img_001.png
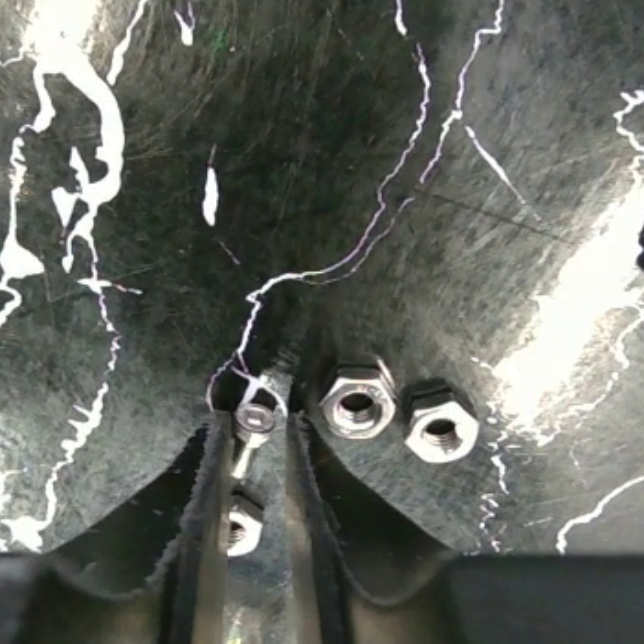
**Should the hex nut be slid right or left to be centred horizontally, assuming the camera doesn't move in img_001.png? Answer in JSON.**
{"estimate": "left"}

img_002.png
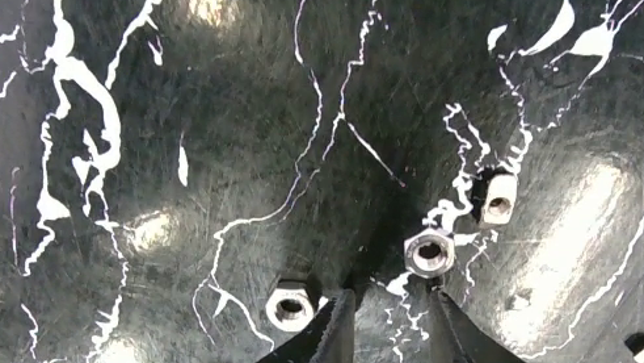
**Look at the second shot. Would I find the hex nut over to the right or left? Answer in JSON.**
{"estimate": "right"}

